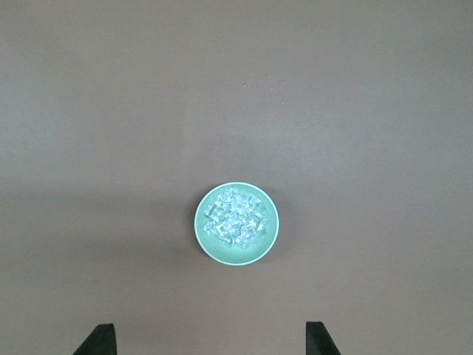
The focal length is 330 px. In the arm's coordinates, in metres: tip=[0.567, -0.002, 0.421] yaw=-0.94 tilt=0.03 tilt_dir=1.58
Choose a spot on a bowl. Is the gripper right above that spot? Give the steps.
Bowl: pixel (239, 257)
Going straight down, the gripper lands at: (230, 219)
Error right in the image ≈ 0.016 m
Error up in the image ≈ -0.063 m
Image right, in the arm's axes = (cos(yaw), sin(yaw)) = (cos(-0.94), sin(-0.94)) = (0.590, -0.808)
Image up, in the arm's axes = (-sin(yaw), cos(yaw)) = (0.808, 0.590)
Move = error right * image right + error up * image up = 0.016 * (0.590, -0.808) + (-0.063) * (0.808, 0.590) = (-0.041, -0.050) m
New position = tip + move = (0.567, -0.002) + (-0.041, -0.050) = (0.526, -0.052) m
Length of the move = sqrt((-0.041)^2 + (-0.050)^2) = 0.065 m
Lined up (within 0.02 m)? 0.065 >= 0.02, so no
